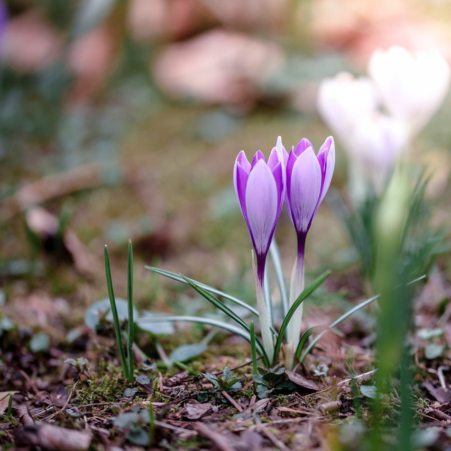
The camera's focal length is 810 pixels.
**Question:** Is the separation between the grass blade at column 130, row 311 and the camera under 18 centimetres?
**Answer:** No

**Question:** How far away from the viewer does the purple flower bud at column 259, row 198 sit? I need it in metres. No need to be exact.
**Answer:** 0.26 metres from the camera.

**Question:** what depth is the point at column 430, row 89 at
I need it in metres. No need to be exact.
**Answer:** I'd estimate 0.38 metres.

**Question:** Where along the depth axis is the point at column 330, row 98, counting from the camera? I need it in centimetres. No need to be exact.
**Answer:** Approximately 39 centimetres.

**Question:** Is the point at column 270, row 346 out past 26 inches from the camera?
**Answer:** No

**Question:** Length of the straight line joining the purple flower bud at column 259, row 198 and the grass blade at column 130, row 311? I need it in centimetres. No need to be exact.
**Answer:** Best guess: 6 centimetres.

